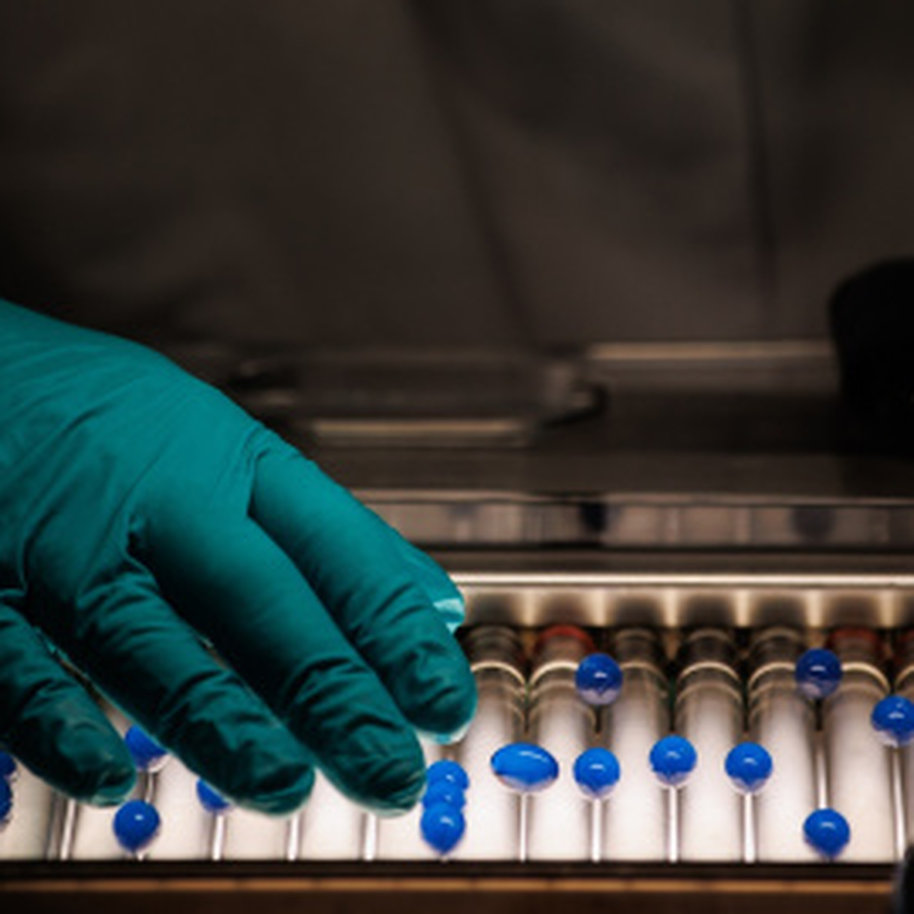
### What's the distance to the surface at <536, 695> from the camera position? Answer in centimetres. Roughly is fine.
The surface at <536, 695> sits about 63 cm away.

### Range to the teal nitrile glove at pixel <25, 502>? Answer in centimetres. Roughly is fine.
The depth is 58 cm.

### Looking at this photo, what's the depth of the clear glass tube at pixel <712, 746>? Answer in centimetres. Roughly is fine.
61 cm or so.

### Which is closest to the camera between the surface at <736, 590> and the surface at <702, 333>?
The surface at <736, 590>.

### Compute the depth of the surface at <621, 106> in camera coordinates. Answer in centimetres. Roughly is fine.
Roughly 71 cm.

